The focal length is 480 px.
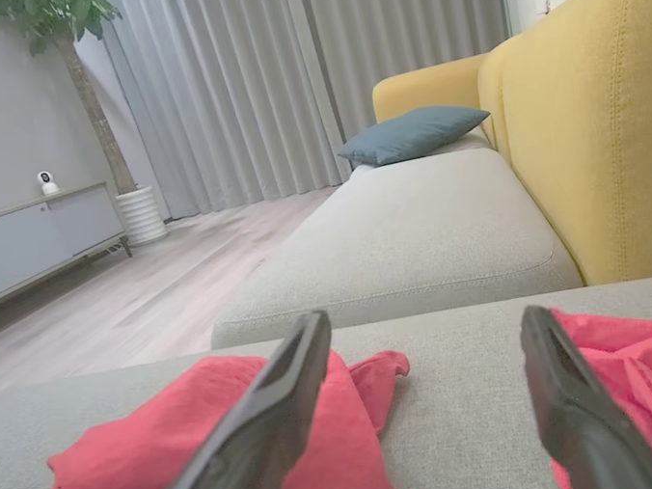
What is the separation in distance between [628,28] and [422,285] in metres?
0.377

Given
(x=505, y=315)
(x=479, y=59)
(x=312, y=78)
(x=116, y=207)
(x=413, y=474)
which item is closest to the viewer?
(x=413, y=474)

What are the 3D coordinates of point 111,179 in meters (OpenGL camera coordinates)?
(-1.494, 0.447, -3.761)

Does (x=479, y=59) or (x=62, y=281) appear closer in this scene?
(x=479, y=59)

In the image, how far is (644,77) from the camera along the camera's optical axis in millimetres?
446

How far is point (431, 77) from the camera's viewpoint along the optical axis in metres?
2.792

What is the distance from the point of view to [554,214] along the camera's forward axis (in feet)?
2.554

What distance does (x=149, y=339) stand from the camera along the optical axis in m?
1.757

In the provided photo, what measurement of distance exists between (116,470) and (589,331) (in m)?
0.246

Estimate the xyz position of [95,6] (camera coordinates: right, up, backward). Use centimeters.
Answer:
(-142.2, 149.4, -340.8)

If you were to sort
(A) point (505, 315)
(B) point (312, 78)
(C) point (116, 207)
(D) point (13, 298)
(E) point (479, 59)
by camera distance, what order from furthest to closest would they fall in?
(B) point (312, 78) → (C) point (116, 207) → (D) point (13, 298) → (E) point (479, 59) → (A) point (505, 315)

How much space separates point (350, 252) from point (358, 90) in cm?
325.4

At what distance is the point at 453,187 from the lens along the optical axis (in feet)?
3.345

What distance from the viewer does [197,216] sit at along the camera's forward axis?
14.359 feet

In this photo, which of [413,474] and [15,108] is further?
[15,108]

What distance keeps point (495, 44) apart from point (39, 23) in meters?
2.947

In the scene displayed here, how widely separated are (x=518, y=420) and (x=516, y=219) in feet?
1.790

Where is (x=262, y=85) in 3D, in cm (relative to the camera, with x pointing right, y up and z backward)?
(-46.0, 121.2, -391.2)

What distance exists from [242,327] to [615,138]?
54.9 centimetres

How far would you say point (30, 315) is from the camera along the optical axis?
2564 millimetres

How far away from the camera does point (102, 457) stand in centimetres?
17.4

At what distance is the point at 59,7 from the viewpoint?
10.979ft

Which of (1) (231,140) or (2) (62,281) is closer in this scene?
(2) (62,281)
